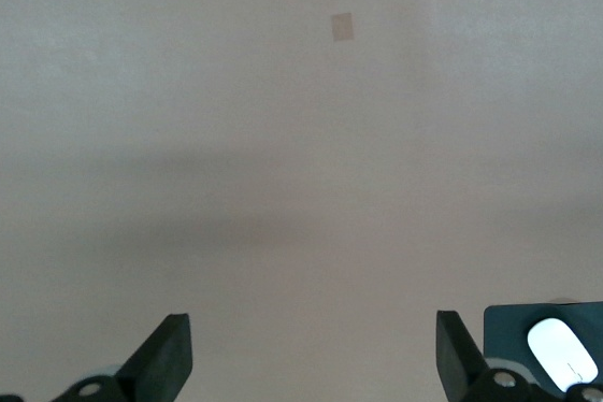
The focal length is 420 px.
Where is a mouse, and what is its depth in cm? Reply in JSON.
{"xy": [561, 354], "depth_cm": 53.0}
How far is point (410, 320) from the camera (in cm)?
54.1
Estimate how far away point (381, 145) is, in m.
0.503
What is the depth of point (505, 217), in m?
0.517
